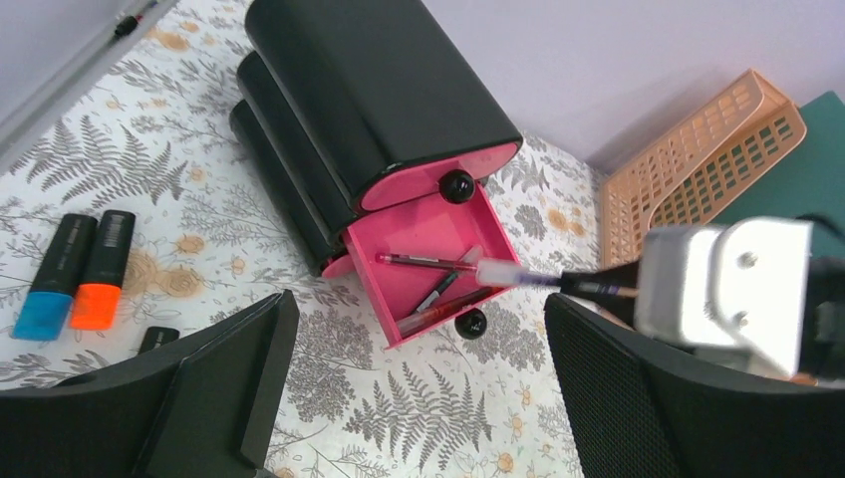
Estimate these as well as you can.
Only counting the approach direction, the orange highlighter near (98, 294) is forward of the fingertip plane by 9.8 centimeters.
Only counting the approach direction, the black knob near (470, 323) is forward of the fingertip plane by 11.5 centimeters.
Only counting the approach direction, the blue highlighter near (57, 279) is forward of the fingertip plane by 10.3 centimeters.
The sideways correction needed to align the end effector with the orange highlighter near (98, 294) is 24.9 centimeters left.
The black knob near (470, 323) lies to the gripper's right.
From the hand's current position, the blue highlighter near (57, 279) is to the left.
